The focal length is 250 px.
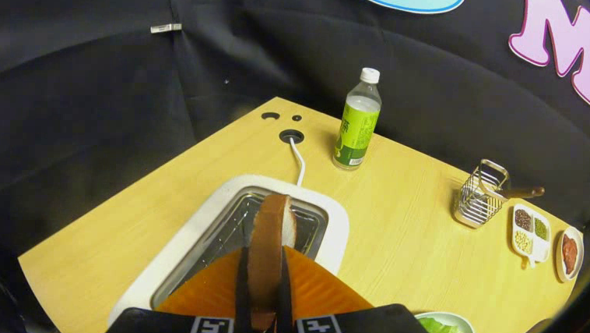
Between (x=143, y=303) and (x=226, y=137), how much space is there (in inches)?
18.93

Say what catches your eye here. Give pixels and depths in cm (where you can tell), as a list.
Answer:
- white toaster (166, 267): 13.9 cm
- bread slice (271, 240)

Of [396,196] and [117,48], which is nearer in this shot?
[396,196]

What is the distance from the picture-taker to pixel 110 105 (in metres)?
0.58

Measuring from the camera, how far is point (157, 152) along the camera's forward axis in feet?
2.70

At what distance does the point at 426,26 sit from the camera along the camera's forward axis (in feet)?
1.36

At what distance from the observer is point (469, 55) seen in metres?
0.40

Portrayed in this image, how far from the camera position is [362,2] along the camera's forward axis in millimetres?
451

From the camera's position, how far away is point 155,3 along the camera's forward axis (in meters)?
0.53

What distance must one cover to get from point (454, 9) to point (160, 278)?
2.164ft

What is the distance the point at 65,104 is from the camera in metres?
0.45

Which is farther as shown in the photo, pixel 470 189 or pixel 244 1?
pixel 244 1

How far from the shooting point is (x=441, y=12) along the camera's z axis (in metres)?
0.37

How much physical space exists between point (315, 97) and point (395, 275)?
550mm

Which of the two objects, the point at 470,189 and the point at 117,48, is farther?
the point at 117,48

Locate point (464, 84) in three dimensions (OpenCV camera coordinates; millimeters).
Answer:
(388, -197, 453)

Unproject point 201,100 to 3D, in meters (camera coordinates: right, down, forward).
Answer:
(-0.331, -0.271, 0.843)

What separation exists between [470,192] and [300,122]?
17.24 inches
